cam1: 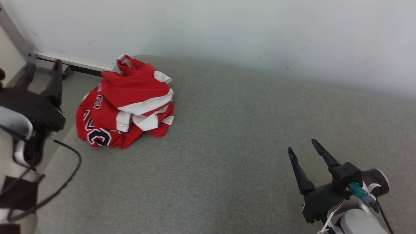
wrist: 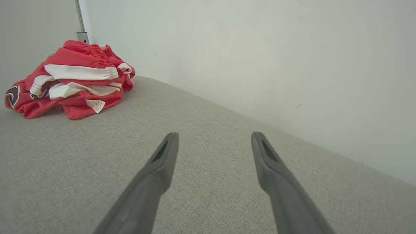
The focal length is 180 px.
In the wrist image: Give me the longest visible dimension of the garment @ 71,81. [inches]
7.4 inches.
